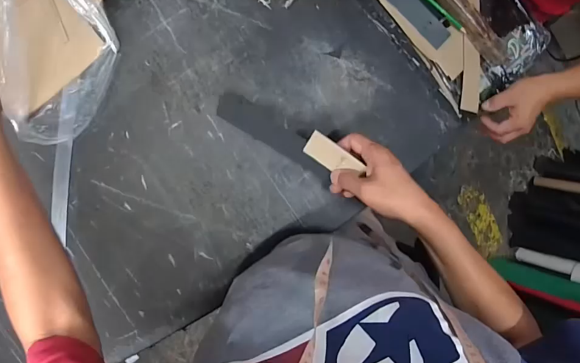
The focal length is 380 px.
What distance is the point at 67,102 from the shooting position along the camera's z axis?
0.502 meters

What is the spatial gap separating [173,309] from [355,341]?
0.345 metres

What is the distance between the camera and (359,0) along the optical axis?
531 mm

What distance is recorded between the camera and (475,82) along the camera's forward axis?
561 millimetres

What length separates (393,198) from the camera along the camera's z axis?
42.2cm

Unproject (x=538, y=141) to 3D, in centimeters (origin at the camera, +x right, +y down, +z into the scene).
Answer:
(121.0, -16.7, 149.9)

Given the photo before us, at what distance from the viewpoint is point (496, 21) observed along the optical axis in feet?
1.863

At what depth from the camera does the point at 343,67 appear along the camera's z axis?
0.535 meters

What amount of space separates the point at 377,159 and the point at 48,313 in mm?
391

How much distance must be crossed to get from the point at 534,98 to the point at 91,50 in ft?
2.417

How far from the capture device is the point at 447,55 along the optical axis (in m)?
0.556

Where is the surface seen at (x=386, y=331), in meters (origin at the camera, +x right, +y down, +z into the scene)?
(0.082, 0.119, 0.280)

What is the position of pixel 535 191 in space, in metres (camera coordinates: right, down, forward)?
(1.196, 0.062, 1.523)

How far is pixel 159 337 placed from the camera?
53.6cm

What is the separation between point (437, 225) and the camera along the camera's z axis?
40.9cm

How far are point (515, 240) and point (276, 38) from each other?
1.578 m
